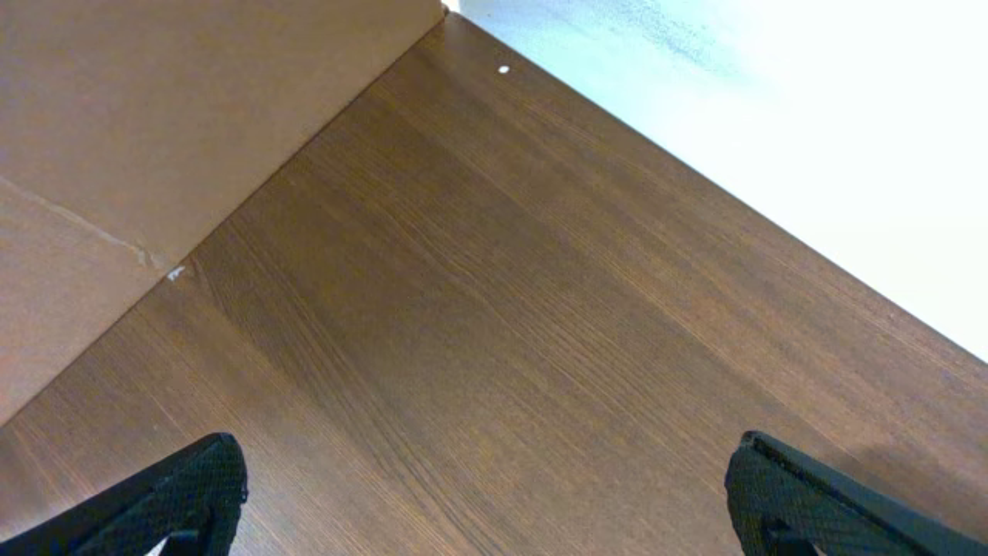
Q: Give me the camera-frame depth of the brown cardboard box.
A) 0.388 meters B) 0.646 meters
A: A) 0.388 meters
